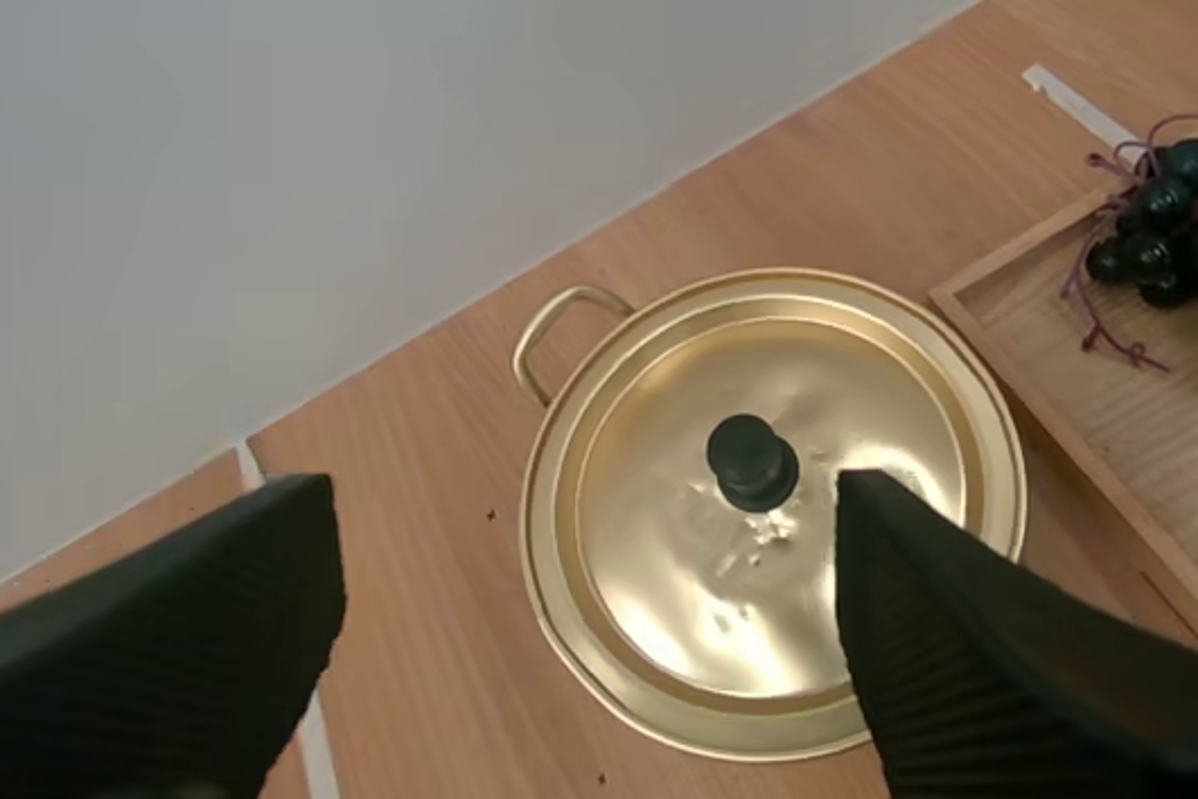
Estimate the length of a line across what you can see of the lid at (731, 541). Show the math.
Real span ≈ 16.8 cm
Edge pixels: (599, 700), (923, 312)
Span in the image = √((923 − 599)² + (700 − 312)²) = 505 px
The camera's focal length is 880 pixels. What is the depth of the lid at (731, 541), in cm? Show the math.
Distance from the camera = focal length × real span / span in the image = 880 × 16.8 / 505 = 29.3 cm
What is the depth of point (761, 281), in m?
0.339
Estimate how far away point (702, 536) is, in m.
0.290
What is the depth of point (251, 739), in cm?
9.1
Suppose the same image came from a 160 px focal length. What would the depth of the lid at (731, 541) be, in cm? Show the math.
Distance from the camera = focal length × real span / span in the image = 160 × 16.8 / 505 = 5.3 cm
